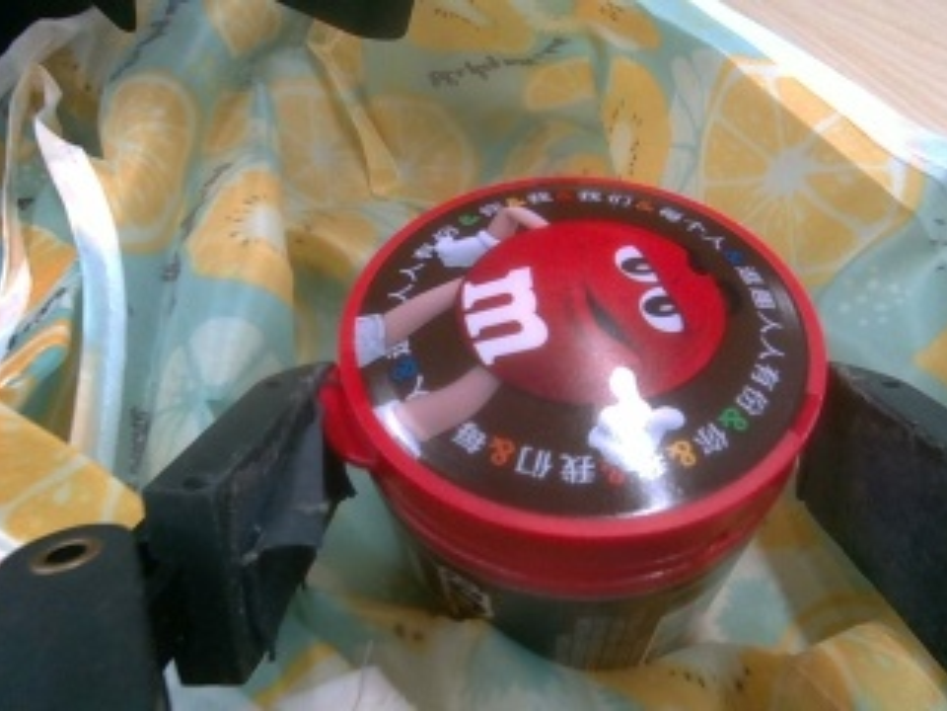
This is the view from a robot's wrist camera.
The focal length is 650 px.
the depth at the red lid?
approximately 8.0 cm
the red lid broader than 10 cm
no
